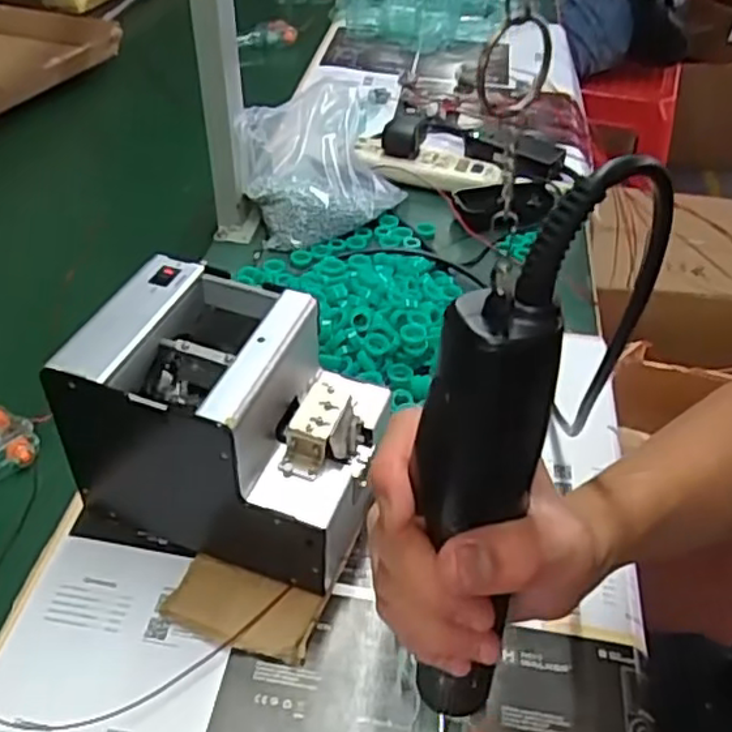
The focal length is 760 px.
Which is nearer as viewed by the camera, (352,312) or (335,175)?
(352,312)

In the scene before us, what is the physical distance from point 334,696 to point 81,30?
1.092 m

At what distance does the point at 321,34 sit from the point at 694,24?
1337 mm

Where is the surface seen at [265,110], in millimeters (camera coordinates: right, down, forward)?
(-105, -268, 785)

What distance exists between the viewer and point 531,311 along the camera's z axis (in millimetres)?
235

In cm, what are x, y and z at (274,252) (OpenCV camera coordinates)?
(-9.6, -12.0, 79.7)

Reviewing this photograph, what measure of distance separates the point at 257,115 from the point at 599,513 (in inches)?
22.82

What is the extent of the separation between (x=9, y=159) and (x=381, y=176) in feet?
1.694

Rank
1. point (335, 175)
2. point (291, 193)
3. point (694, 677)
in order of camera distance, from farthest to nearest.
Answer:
point (335, 175) > point (291, 193) > point (694, 677)

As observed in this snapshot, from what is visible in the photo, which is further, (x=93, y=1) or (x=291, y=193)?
(x=93, y=1)

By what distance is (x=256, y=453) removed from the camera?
48.8 centimetres

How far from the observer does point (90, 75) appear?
115.8 centimetres

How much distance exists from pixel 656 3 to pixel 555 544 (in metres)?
1.784

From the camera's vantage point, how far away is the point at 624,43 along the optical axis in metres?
1.625

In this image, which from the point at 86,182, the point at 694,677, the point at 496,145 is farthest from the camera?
the point at 86,182

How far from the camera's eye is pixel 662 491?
0.392 metres

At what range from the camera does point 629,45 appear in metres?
1.654

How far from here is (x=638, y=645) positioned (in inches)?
19.86

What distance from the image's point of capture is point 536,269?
0.230 metres

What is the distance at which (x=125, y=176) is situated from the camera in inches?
44.13

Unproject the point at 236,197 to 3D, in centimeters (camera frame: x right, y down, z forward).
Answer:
(-13.8, -18.1, 80.7)

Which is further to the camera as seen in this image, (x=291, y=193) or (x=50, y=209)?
(x=50, y=209)

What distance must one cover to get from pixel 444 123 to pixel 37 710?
0.867 meters
